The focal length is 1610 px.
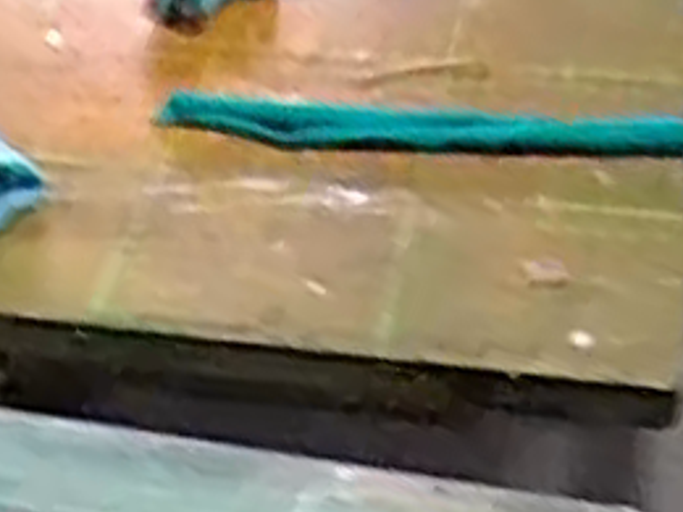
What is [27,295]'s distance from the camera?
562 mm

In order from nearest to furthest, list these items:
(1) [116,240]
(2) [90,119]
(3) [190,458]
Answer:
(3) [190,458]
(1) [116,240]
(2) [90,119]

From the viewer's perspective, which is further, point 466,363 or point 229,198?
point 229,198

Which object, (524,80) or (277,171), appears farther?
(524,80)

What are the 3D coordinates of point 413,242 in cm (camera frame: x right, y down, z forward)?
(2.6, -0.5, 59.2)

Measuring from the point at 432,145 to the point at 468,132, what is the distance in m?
0.015

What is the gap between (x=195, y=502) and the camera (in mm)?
437

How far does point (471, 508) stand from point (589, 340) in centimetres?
11.7

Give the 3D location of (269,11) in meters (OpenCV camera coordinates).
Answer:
(-0.033, -0.112, 0.734)

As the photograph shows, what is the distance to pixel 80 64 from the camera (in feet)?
2.288

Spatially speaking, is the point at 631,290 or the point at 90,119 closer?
the point at 631,290

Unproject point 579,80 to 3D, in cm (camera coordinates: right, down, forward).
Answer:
(9.8, -7.3, 67.6)

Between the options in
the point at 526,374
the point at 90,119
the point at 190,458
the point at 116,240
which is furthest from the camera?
the point at 90,119

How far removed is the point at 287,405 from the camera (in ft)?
1.853

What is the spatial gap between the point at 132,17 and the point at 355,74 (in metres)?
0.110

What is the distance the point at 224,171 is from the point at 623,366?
177 millimetres

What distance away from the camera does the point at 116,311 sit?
557 mm

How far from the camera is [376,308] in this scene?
55.8 centimetres

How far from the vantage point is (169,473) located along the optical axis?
0.447 meters

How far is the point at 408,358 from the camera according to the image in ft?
1.770

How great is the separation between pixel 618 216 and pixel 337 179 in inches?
4.12

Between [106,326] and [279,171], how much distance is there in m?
0.104

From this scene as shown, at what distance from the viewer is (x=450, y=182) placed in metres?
0.619
